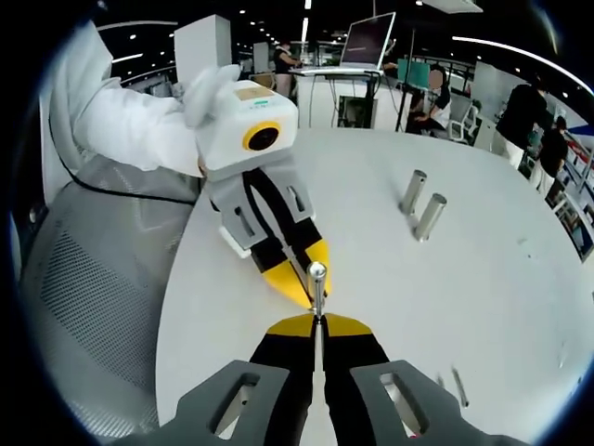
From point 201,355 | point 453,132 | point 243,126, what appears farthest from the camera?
point 453,132

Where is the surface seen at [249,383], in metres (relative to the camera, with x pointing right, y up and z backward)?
(-0.020, -0.052, -0.049)

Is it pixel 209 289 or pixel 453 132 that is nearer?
pixel 209 289

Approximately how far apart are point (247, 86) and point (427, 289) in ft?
0.808

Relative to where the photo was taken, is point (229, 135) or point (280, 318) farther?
point (280, 318)

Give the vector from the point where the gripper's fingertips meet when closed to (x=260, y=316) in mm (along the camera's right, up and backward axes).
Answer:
(-48, -20, -40)

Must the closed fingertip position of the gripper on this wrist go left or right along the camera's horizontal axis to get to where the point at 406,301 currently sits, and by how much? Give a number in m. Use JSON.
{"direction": "right", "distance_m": 0.094}

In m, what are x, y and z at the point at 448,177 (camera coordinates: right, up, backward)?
(0.302, 0.107, -0.339)

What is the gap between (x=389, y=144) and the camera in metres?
0.428

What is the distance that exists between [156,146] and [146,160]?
33 millimetres

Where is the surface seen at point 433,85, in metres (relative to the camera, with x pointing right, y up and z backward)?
(1.171, 1.323, -1.204)

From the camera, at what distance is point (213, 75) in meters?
0.088

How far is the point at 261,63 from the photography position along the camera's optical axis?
11.266 ft

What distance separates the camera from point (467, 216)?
25.9 cm

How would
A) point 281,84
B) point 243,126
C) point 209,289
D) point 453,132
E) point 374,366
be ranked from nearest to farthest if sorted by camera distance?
1. point 374,366
2. point 243,126
3. point 209,289
4. point 453,132
5. point 281,84

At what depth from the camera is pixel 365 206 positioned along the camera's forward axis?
0.267 m

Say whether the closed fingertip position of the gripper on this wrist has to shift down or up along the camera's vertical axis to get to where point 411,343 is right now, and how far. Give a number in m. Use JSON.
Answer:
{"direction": "down", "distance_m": 0.045}

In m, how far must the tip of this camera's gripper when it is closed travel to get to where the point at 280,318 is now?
0.053

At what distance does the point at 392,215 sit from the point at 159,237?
1.083 ft

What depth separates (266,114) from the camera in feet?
0.339

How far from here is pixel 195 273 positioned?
7.59 inches

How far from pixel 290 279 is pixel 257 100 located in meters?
0.126

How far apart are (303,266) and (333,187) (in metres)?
0.171

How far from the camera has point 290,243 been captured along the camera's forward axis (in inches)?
6.55

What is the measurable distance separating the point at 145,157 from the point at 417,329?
0.338 metres

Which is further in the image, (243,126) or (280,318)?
(280,318)

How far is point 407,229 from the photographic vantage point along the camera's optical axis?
0.237 metres
